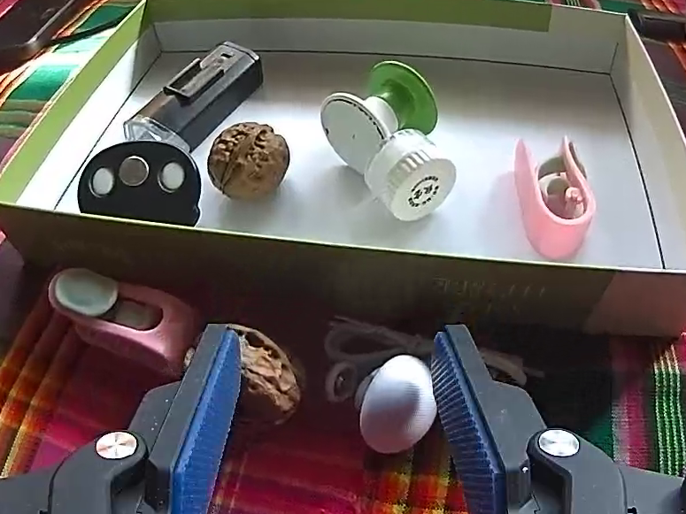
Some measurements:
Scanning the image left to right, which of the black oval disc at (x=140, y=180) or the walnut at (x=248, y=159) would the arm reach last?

The walnut.

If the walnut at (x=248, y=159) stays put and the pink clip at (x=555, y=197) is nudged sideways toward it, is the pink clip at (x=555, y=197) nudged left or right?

Left.

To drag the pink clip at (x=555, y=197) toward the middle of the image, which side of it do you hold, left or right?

Left.

